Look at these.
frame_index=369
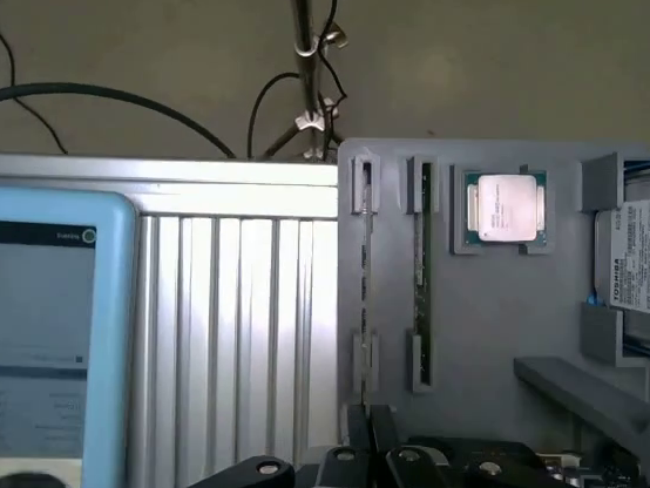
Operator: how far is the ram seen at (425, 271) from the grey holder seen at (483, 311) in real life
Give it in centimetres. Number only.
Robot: 5.1
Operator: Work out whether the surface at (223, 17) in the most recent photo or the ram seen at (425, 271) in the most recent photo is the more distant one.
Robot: surface at (223, 17) in the most recent photo
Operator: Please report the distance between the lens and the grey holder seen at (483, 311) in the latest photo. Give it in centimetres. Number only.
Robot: 30.3
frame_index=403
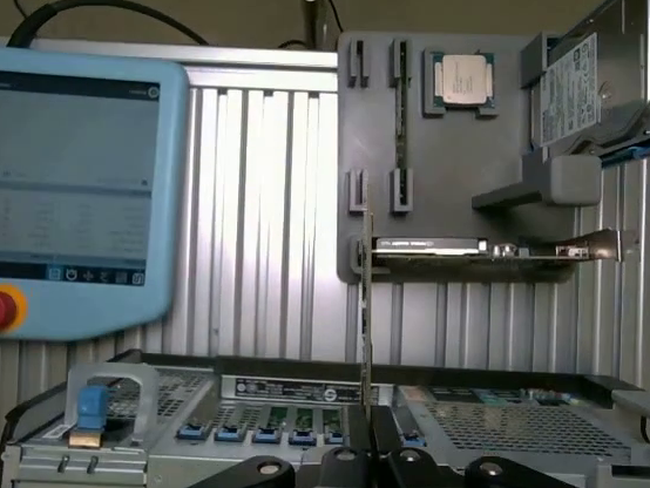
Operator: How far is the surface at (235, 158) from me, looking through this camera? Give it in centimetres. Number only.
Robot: 40.2
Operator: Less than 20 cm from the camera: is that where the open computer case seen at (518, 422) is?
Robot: Nope
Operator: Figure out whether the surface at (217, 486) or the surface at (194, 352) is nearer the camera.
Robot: surface at (217, 486)
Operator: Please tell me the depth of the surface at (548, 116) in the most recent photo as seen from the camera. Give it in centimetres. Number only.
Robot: 36.7
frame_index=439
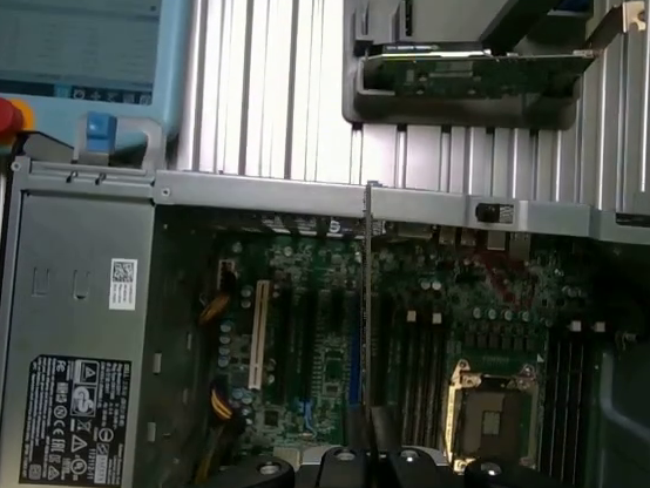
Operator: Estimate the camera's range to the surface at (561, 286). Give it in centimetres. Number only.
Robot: 38.8
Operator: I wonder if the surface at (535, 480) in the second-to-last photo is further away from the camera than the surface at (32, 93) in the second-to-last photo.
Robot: Nope
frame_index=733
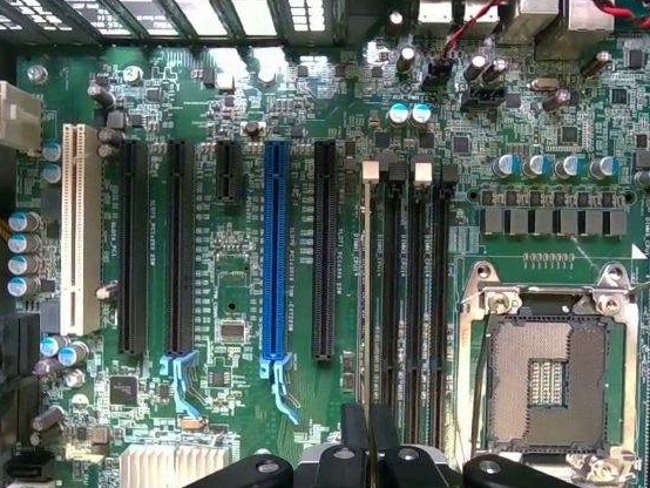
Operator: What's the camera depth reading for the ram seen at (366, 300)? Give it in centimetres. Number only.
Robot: 19.4
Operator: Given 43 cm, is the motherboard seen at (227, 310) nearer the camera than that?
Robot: Yep
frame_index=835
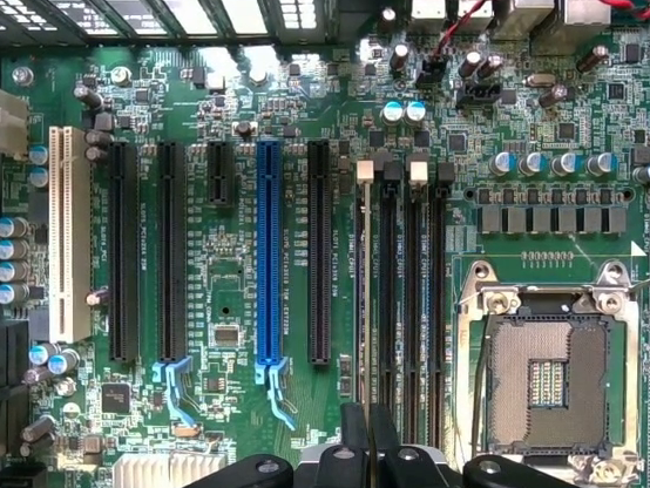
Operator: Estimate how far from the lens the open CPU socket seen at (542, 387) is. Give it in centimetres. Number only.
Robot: 19.1
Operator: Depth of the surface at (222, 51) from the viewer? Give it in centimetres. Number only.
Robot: 19.6
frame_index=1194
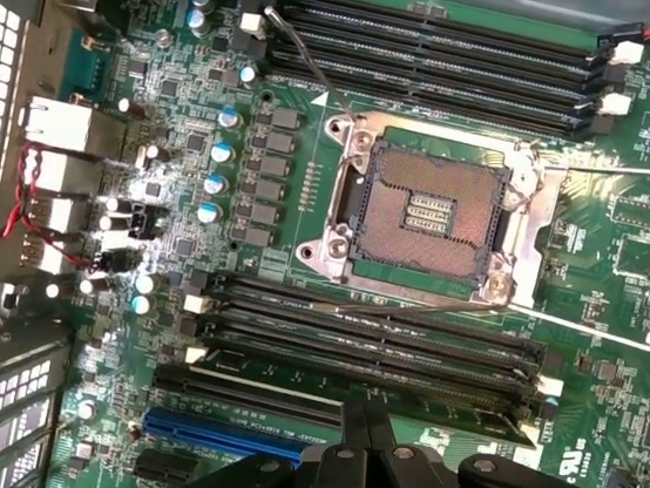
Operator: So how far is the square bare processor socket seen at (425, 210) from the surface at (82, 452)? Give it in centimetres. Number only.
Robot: 18.9
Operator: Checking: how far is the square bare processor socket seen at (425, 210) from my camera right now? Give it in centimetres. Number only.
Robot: 19.9
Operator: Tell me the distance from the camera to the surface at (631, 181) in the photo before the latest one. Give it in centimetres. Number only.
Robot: 19.1
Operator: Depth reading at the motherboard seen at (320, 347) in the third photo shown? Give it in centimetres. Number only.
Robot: 38.2
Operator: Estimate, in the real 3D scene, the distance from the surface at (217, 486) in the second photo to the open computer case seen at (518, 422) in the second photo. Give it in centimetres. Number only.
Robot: 27.8
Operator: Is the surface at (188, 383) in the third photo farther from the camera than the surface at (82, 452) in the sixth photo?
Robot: Yep
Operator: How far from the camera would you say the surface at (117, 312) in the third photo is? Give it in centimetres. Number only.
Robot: 23.2
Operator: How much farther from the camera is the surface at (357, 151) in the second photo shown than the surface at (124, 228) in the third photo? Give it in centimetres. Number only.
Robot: 16.5
